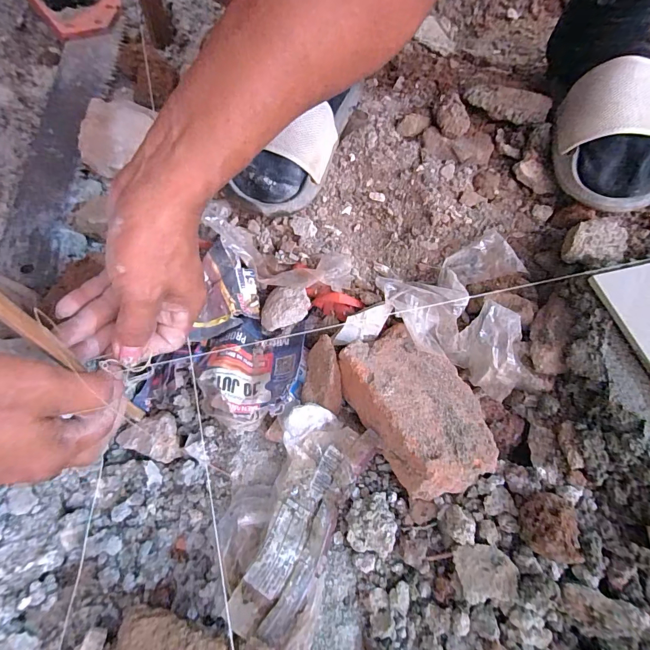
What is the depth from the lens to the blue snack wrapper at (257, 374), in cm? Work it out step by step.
Opposite edges: (248, 318), (248, 431)
Physical span parallel to the image plane: about 9.1 cm
Apparent span = 431 - 318 = 113 px
Focal length: about 380 px
Depth = focal length * physical span / apparent span = 380 * 9.1 / 113 = 30.6 cm
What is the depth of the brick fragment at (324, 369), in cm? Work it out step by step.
Opposite edges: (328, 335), (317, 404)
Physical span parallel to the image plane: about 5.6 cm
Apparent span = sqrt((328 - 317)^2 + (404 - 335)^2) = 70 px
Depth = focal length * physical span / apparent span = 380 * 5.6 / 70 = 30.4 cm
